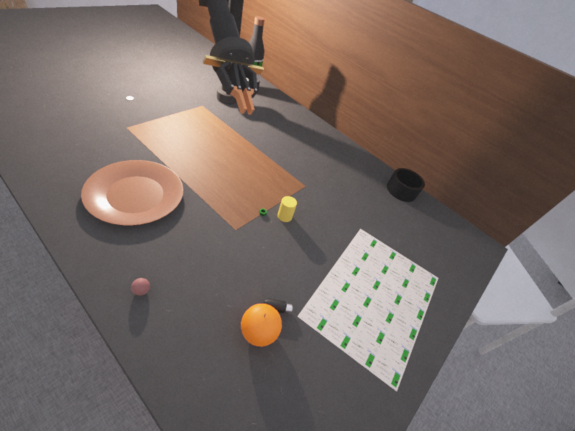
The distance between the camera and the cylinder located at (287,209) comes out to 71 centimetres.
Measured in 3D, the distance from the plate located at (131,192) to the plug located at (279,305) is 41 centimetres.
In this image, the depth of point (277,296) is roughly 61 centimetres.
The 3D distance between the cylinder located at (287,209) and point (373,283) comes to 25 centimetres.
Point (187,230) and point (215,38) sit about 39 centimetres from each other.
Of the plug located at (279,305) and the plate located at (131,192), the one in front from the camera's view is the plug.
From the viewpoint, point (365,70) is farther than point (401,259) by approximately 29 centimetres.
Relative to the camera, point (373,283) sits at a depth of 68 centimetres.
